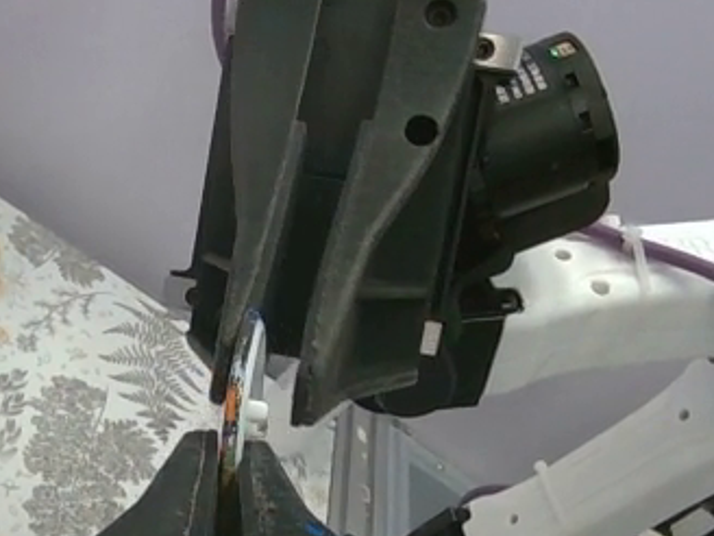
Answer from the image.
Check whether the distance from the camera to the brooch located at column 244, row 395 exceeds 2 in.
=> Yep.
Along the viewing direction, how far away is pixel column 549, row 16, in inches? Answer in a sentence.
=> Pixel column 549, row 16 is at a depth of 26.6 in.
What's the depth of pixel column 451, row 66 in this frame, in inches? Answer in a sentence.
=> Along the camera's viewing axis, pixel column 451, row 66 is 8.5 in out.
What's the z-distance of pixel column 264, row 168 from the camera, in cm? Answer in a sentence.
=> Pixel column 264, row 168 appears at a camera distance of 19.5 cm.
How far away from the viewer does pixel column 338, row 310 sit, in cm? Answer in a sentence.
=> From the viewpoint of this photo, pixel column 338, row 310 is 17.1 cm away.
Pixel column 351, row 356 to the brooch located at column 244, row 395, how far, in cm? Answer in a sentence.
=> The straight-line distance between pixel column 351, row 356 and the brooch located at column 244, row 395 is 5.2 cm.
